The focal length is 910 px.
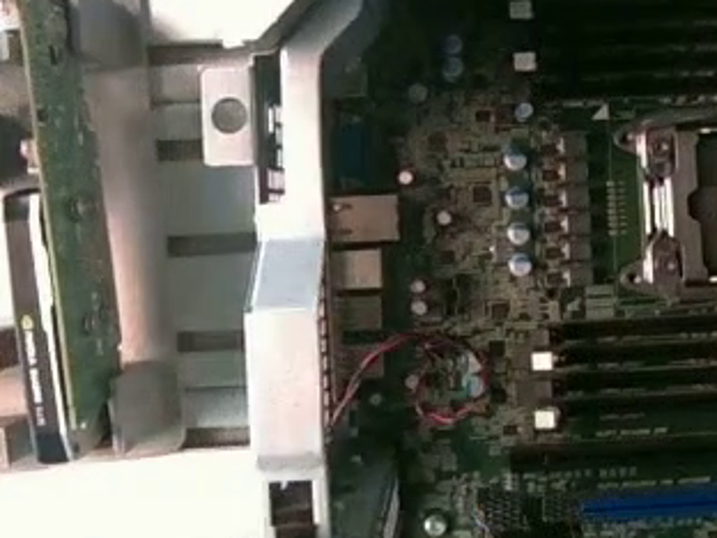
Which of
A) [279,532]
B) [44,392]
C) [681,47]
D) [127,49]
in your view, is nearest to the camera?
[279,532]

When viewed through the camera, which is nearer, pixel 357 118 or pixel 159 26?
pixel 357 118

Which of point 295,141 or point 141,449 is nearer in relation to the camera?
point 295,141

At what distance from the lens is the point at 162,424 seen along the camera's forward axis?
385 millimetres

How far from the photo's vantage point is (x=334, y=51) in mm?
236

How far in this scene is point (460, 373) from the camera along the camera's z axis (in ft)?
1.191

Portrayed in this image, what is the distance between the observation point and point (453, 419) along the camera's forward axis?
36.4 centimetres

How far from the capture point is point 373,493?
0.308 m

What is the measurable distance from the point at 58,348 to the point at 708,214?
0.242 meters

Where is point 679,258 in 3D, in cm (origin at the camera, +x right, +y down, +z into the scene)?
(12.6, -0.4, 34.5)

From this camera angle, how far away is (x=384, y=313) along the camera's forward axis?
36.2 cm

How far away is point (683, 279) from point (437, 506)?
133 millimetres

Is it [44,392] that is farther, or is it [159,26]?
[159,26]

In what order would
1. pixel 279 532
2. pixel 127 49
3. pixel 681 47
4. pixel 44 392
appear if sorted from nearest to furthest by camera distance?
pixel 279 532, pixel 44 392, pixel 681 47, pixel 127 49

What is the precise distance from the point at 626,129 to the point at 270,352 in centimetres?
19.7

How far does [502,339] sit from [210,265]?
0.126 m

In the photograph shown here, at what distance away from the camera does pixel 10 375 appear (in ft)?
1.276

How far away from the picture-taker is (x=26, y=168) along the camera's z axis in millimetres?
385

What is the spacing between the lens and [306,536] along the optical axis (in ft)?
0.721

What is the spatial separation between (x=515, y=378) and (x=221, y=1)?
20.1cm

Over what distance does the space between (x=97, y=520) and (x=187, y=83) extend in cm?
18.4

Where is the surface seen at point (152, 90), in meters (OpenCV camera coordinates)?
(-0.085, -0.075, 0.389)

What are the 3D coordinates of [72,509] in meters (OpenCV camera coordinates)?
(-0.115, 0.097, 0.401)
